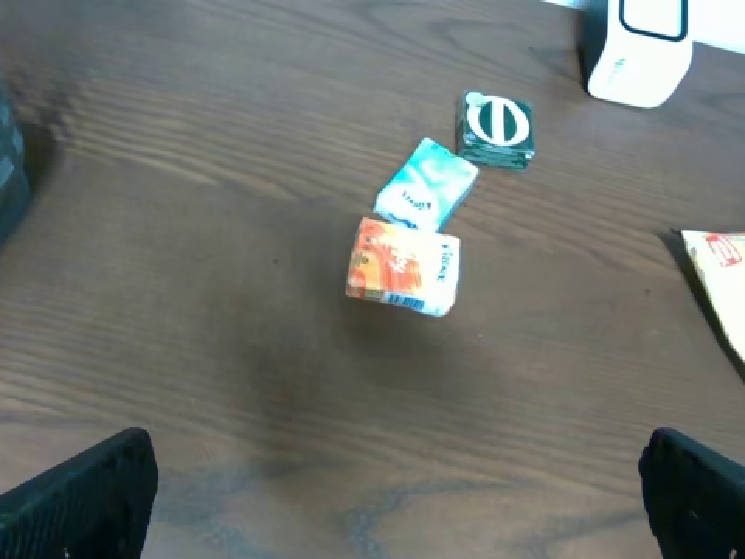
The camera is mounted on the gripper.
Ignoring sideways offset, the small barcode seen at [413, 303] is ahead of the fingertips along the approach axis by 0.234 metres.
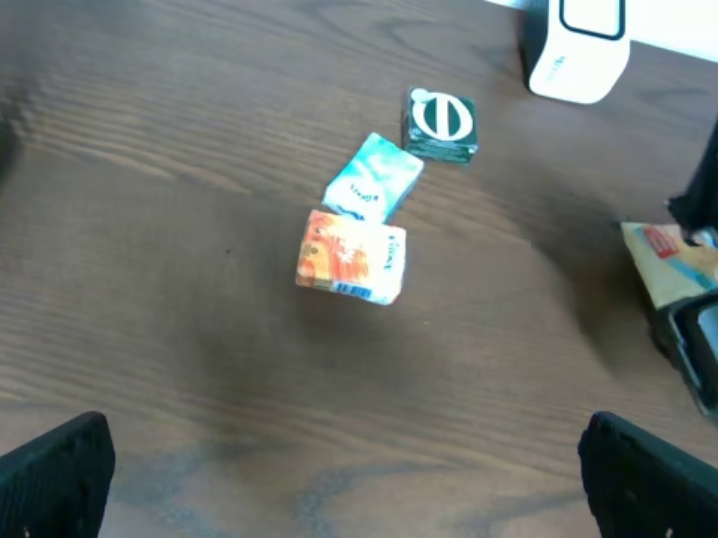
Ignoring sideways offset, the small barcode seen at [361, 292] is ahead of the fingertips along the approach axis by 0.234 metres.
